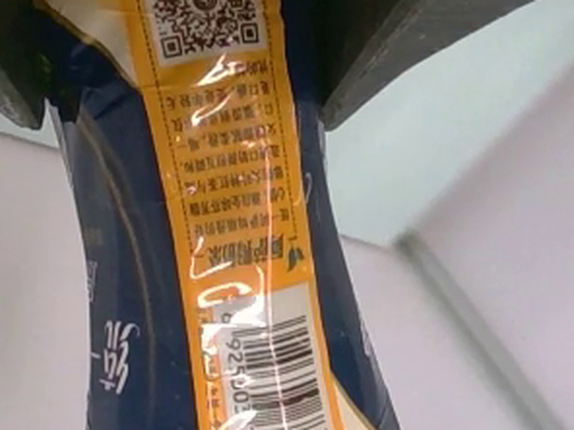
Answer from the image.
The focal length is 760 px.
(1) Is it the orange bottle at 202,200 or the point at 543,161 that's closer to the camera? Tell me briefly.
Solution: The orange bottle at 202,200, it seems.
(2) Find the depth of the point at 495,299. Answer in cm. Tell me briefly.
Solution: Estimated at 95.9cm.
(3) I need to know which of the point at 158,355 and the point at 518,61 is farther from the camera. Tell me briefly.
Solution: The point at 518,61, by depth.
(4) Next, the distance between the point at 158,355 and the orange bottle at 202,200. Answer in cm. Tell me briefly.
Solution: It comes to 2.5cm.
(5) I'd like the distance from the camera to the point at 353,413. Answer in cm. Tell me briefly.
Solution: 12.4cm from the camera.
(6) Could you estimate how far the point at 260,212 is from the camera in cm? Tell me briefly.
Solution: Looks like 11.5cm.
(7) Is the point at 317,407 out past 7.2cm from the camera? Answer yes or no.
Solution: yes
